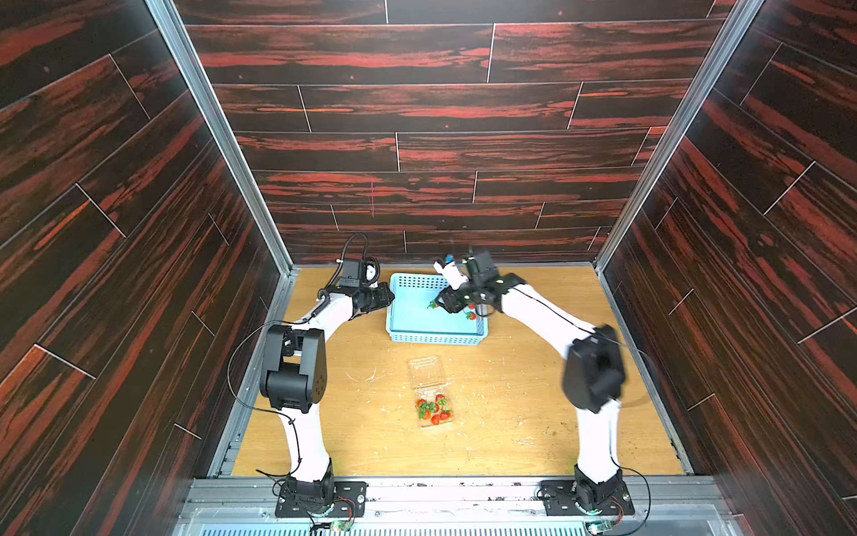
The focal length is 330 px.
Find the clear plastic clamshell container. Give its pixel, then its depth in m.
(435, 407), 0.876 m
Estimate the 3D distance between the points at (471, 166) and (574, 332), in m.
0.596
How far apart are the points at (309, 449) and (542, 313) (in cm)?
49.5
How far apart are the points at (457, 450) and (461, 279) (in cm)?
43.0
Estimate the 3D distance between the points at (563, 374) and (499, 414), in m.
0.363
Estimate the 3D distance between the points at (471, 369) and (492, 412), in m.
0.134
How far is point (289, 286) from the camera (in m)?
1.195
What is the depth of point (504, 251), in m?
1.204
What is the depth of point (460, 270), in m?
0.819
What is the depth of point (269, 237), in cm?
111.9
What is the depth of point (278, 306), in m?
1.161
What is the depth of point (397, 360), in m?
0.979
